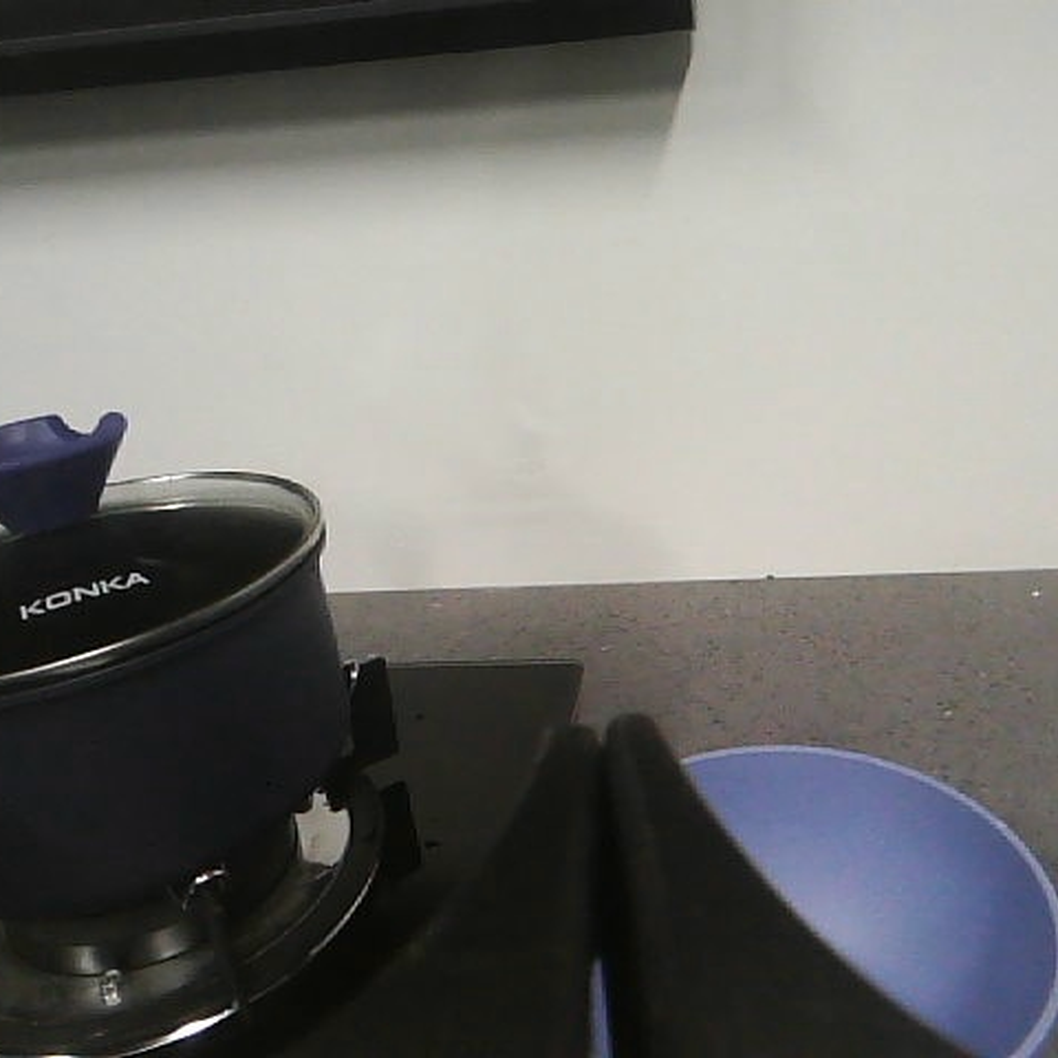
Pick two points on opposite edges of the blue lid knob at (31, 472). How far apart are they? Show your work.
Actual size ≈ 3.9 cm
Endpoints: (21, 421), (44, 531)
Size in pixels = √((44 - 21)² + (531 - 421)²) = 112 px
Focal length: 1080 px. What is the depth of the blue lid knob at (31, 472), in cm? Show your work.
Distance from the camera = focal length × actual size / size in pixels = 1080 × 3.9 / 112 = 37.6 cm
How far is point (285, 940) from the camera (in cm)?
39.2
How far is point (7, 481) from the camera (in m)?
0.355
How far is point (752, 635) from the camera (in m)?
0.586
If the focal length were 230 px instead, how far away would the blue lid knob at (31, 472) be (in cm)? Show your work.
Distance from the camera = focal length × actual size / size in pixels = 230 × 3.9 / 112 = 8.0 cm
